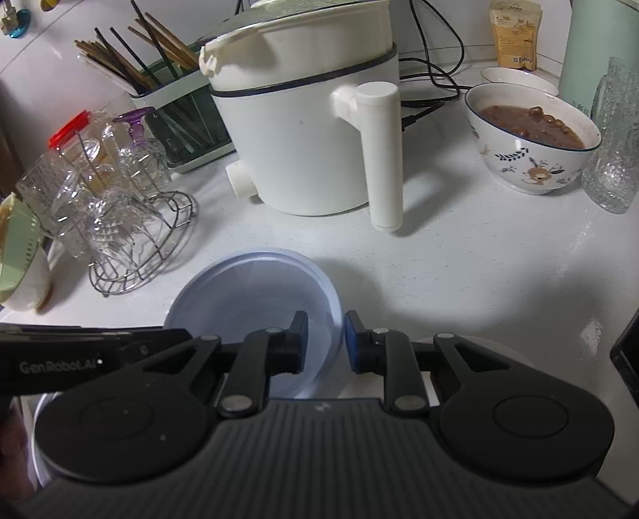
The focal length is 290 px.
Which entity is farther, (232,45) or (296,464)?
(232,45)

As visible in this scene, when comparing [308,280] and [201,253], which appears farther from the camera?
[201,253]

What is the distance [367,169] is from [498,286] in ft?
0.43

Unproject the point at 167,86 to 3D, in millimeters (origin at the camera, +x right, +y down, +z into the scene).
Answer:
(-199, -202, 301)

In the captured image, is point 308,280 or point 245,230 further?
point 245,230

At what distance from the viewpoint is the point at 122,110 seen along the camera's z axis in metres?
0.30

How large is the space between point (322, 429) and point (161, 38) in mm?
384

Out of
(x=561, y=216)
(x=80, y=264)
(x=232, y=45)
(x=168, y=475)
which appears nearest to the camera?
(x=168, y=475)

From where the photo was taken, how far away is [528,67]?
0.48m

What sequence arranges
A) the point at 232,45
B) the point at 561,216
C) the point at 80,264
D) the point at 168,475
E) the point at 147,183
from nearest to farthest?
the point at 168,475
the point at 232,45
the point at 561,216
the point at 147,183
the point at 80,264

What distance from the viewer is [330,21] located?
0.15 meters

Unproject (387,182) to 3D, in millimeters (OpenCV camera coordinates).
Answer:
(42, -41, 189)

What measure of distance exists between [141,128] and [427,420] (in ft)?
1.27

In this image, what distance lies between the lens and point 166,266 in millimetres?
276

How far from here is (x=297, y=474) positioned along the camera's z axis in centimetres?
3.7

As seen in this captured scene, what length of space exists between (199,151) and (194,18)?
8.84 inches

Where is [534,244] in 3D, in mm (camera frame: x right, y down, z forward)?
(181, 0, 207)

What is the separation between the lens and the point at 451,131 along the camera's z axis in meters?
0.34

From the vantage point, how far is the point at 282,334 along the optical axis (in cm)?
10.1

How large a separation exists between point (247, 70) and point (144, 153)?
0.20 metres

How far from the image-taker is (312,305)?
0.575ft

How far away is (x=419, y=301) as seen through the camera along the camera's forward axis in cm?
20.0

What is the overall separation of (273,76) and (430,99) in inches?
12.70
